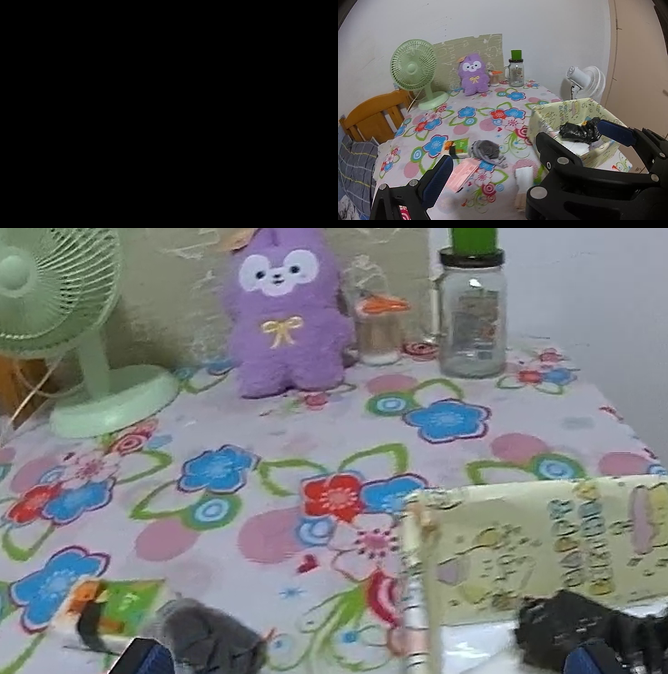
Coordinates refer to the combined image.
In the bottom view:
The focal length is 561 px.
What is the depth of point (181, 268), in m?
0.653
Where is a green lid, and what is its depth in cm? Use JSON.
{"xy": [474, 232], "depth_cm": 52.3}
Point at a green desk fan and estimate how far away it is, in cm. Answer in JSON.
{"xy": [32, 275], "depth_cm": 43.1}
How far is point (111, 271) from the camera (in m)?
0.474
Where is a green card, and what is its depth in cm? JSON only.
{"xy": [114, 607], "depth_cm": 31.0}
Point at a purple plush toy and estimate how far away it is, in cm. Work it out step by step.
Pixel: (291, 307)
Edge pixels: (228, 312), (340, 299)
Size in pixels = sqrt((340 - 228)**2 + (312 - 299)**2) = 113 px
Physical size ~ 12.7 cm
Distance = focal length * physical size / size in pixels = 561 * 12.7 / 113 = 63.1 cm
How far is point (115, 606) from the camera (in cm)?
31.1
